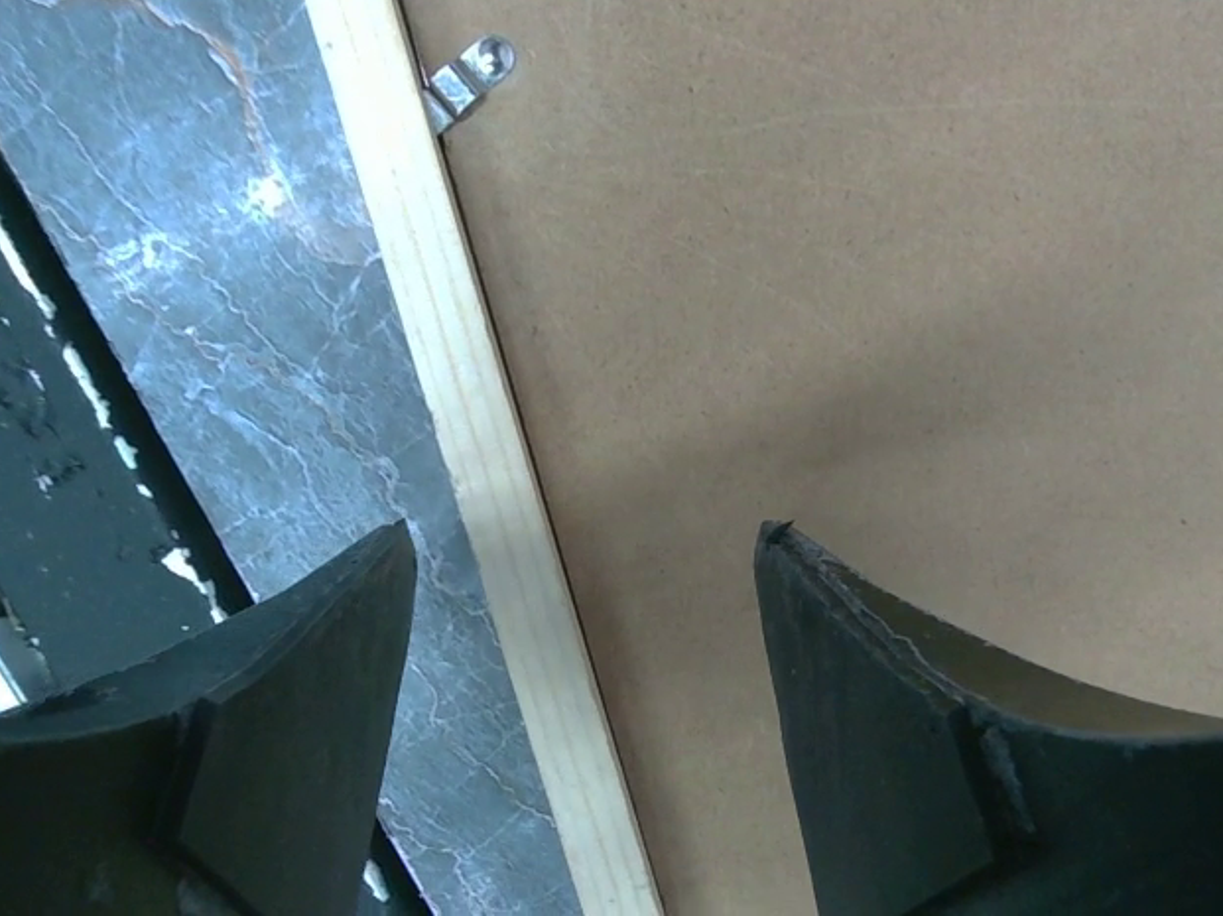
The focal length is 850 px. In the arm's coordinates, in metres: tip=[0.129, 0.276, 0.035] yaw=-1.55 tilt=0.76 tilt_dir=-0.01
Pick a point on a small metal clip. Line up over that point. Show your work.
Small metal clip: pixel (459, 83)
Going straight down, the gripper lands at: (581, 515)
Error right in the image: about -0.021 m
Error up in the image: about 0.081 m
Image right, in the arm's axes = (cos(yaw), sin(yaw)) = (cos(-1.55), sin(-1.55)) = (0.021, -1.000)
Image up, in the arm's axes = (-sin(yaw), cos(yaw)) = (1.000, 0.021)
Move = error right * image right + error up * image up = -0.021 * (0.021, -1.000) + 0.081 * (1.000, 0.021) = (0.081, 0.023) m
Goal = tip + move = (0.129, 0.276) + (0.081, 0.023) = (0.210, 0.299) m
Length of the move = sqrt(0.081^2 + 0.023^2) = 0.084 m
Already lined up (within 0.02 m)? 0.084 >= 0.02, so no
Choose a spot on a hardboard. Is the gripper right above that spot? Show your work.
Hardboard: pixel (954, 247)
Going straight down, the gripper lands at: (581, 515)
Error right in the image: about 0.075 m
Error up in the image: about 0.053 m
Image right, in the arm's axes = (cos(yaw), sin(yaw)) = (cos(-1.55), sin(-1.55)) = (0.021, -1.000)
Image up, in the arm's axes = (-sin(yaw), cos(yaw)) = (1.000, 0.021)
Move = error right * image right + error up * image up = 0.075 * (0.021, -1.000) + 0.053 * (1.000, 0.021) = (0.055, -0.074) m
Goal = tip + move = (0.129, 0.276) + (0.055, -0.074) = (0.184, 0.202) m
Length of the move = sqrt(0.055^2 + (-0.074)^2) = 0.092 m
Lined up (within 0.02 m)? 0.092 >= 0.02, so no
